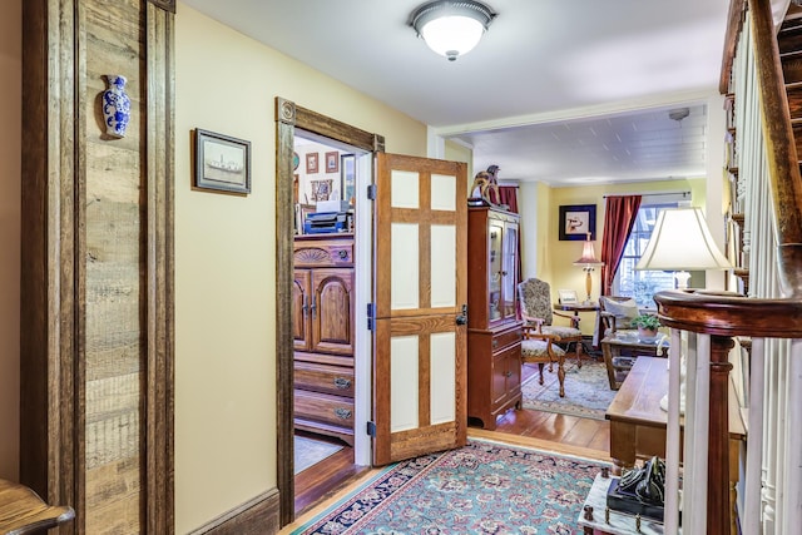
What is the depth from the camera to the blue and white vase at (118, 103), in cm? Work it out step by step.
Edges: (116, 75), (116, 138)
Actual span across the view: about 22.7 cm
Span in pixels = 138 - 75 = 63 px
Focal length: about 500 px
Distance = focal length * actual span / span in pixels = 500 * 22.7 / 63 = 180.2 cm
